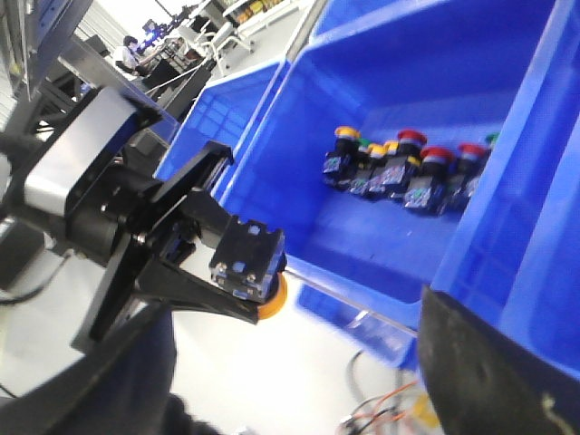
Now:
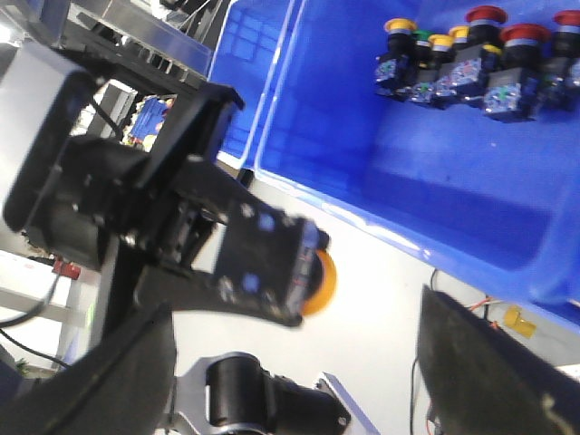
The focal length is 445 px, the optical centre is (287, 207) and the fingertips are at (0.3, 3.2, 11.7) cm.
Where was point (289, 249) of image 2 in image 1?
[268, 249]
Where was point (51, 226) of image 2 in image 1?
[74, 222]
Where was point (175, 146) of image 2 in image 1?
[181, 180]
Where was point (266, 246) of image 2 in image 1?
[253, 245]
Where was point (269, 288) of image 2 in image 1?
[251, 271]
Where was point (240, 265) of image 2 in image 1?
[233, 255]
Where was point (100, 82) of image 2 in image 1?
[143, 124]
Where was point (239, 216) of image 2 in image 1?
[235, 224]
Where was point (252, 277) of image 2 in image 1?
[240, 264]
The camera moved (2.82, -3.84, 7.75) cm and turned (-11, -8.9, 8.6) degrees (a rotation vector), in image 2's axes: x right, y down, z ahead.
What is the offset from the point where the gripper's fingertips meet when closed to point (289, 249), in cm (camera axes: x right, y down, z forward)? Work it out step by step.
Match in image 1: (268, 249)
Lens distortion: small
With the camera's turn undone = (268, 249) rotated by (11, 8.9, -8.6) degrees = (337, 161)
Parallax in y = 161 - 249 = -88 px
Pixels from centre = 161 - 207 = -46 px
Depth = (focal length * move down - pixels from centre * move ahead) / parallax = (445 * (-3.84) - (-46) * 7.75) / (-88) = (-1708.8 - (-356.5)) / (-88) = -1352.3 / (-88) = 15.4 cm
Right of the camera = (x - centre x) * depth / focal length = (289 - 287) * 15.4 / 445 = 0.1 cm
Down from the camera = (y - centre y) * depth / focal length = (249 - 207) * 15.4 / 445 = 1.5 cm
From the fingertips = (right, down, depth) - fingertips = (0.1, 1.5, 15.4) - (0.3, 3.2, 11.7) = (-0.2, -1.7, 3.7) cm
Between the fingers? no
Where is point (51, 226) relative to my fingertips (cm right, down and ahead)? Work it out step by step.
Match in image 1: (74, 222)
Lens distortion: small
With the camera's turn undone = (74, 222) rotated by (11, 8.9, -8.6) degrees = (151, 163)
Parallax in x = 151 - 51 = 100 px
Pixels from centre = 151 - 287 = -136 px
Depth = (focal length * move right - pixels from centre * move ahead) / parallax = (445 * 2.82 - (-136) * 7.75) / 100 = (1254.9 - (-1054)) / 100 = 2308.9 / 100 = 23.1 cm
Right of the camera = (x - centre x) * depth / focal length = (51 - 287) * 23.1 / 445 = -12.3 cm
Down from the camera = (y - centre y) * depth / focal length = (226 - 207) * 23.1 / 445 = 1.0 cm
From the fingertips = (right, down, depth) - fingertips = (-12.3, 1.0, 23.1) - (0.3, 3.2, 11.7) = (-12.6, -2.2, 11.4) cm
Between the fingers? no
